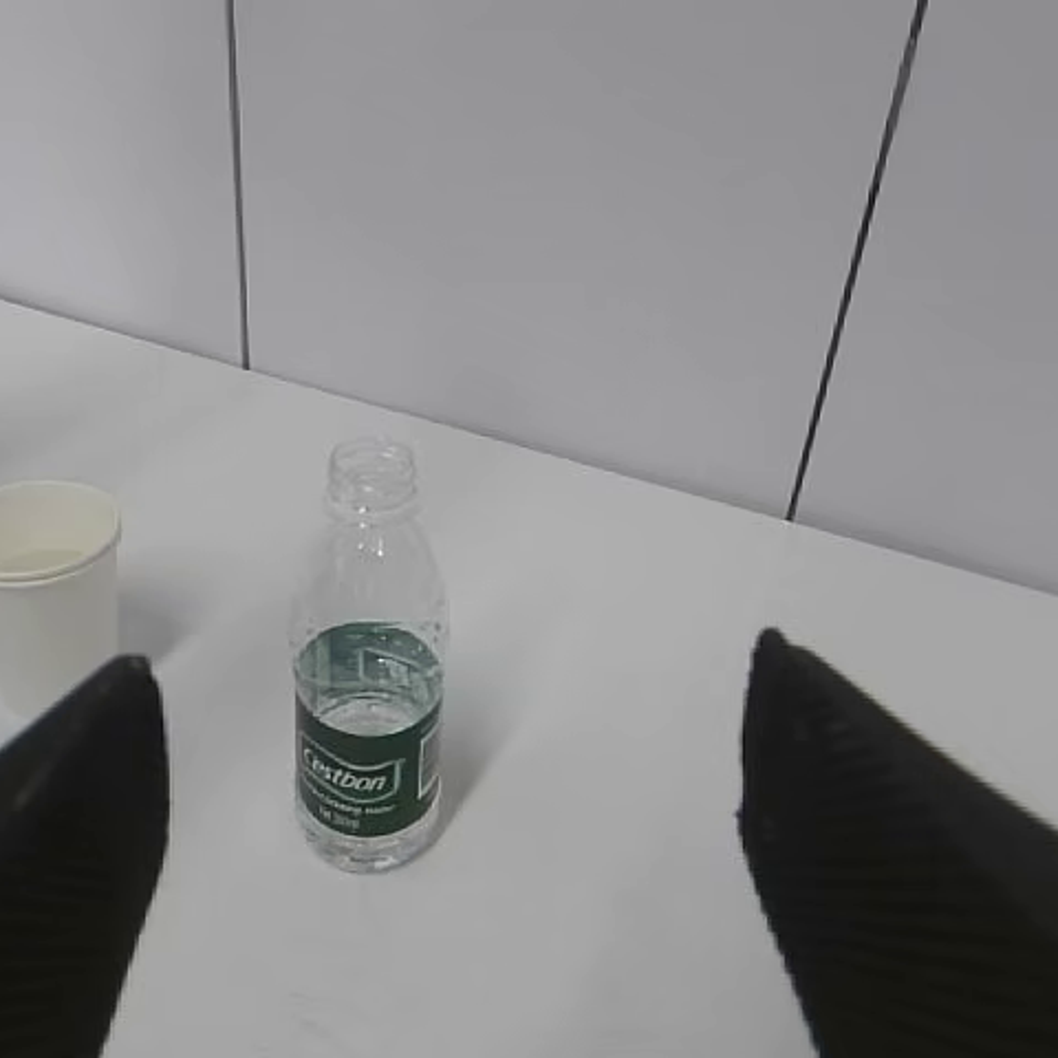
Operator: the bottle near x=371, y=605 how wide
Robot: 5.5cm.
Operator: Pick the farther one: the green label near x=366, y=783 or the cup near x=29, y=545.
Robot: The cup.
